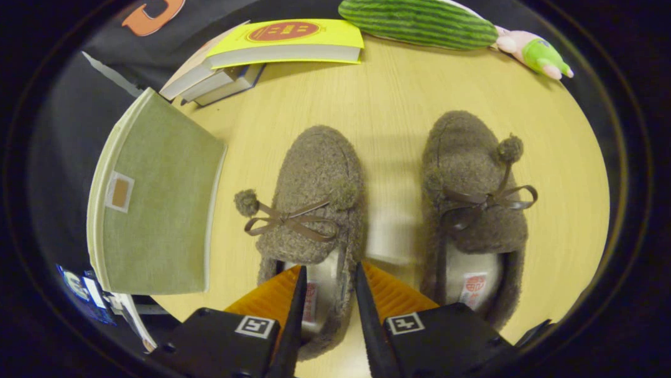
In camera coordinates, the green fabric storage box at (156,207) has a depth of 0.165 m.
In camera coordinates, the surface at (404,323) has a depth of 0.061 m.
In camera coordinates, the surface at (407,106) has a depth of 0.231 m.
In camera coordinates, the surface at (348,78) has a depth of 0.275 m.
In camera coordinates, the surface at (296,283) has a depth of 0.115 m.
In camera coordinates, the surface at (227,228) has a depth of 0.235 m.
